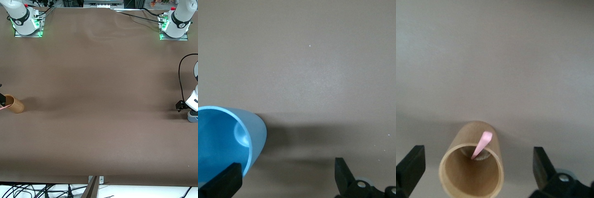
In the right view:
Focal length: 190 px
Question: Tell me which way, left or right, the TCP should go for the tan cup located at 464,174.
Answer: left

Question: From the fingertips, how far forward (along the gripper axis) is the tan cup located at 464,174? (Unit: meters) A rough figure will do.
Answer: 0.11

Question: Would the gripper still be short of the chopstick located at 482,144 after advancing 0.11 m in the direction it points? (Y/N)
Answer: N.

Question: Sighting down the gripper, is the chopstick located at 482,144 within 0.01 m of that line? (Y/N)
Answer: N.

